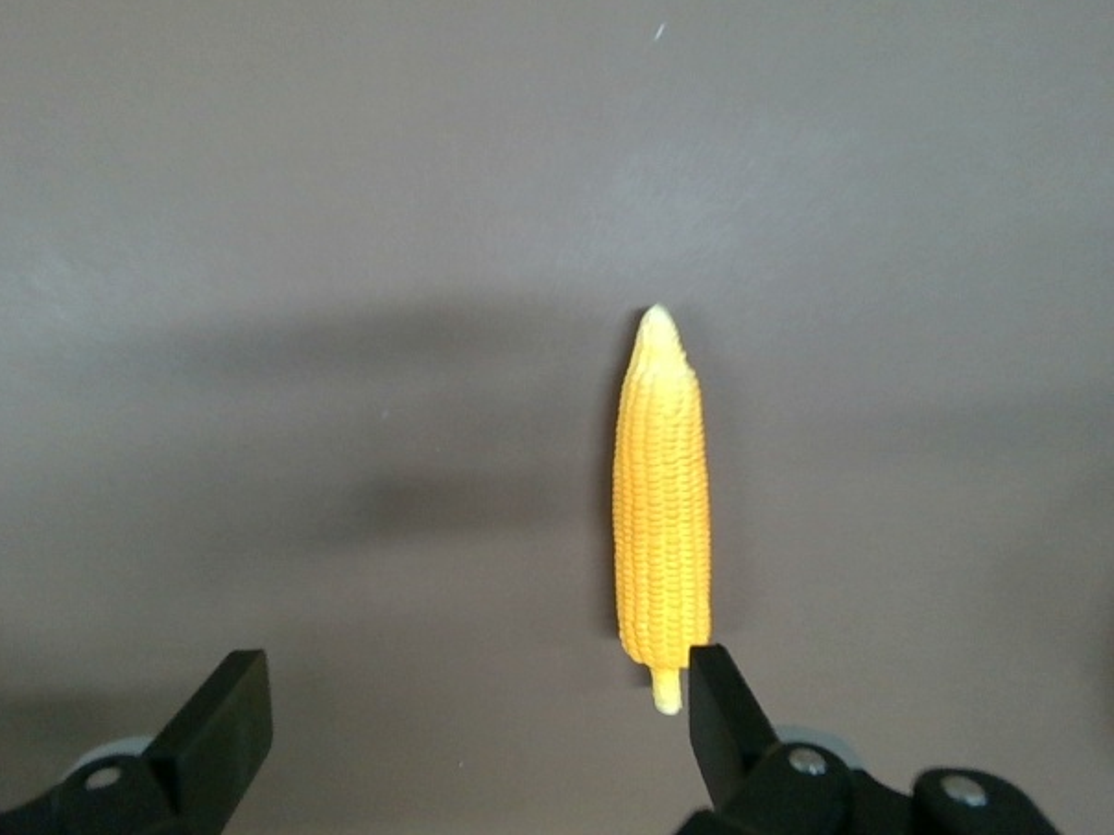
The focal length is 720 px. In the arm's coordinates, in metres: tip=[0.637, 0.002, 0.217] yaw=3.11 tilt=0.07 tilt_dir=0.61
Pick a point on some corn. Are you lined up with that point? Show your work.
Corn: at (661, 470)
Spot straight below the gripper: (528, 441)
Offset right in the image: about 0.064 m
Offset up in the image: about -0.005 m
Image right, in the arm's axes = (cos(yaw), sin(yaw)) = (cos(3.11), sin(3.11)) = (-1.000, 0.032)
Image up, in the arm's axes = (-sin(yaw), cos(yaw)) = (-0.032, -1.000)
Move = offset right * image right + offset up * image up = 0.064 * (-1.000, 0.032) + (-0.005) * (-0.032, -1.000) = (-0.064, 0.007) m
Goal = tip + move = (0.637, 0.002) + (-0.064, 0.007) = (0.573, 0.009) m
Length of the move = sqrt((-0.064)^2 + 0.007^2) = 0.064 m
Lined up (within 0.02 m)? 0.064 >= 0.02, so no
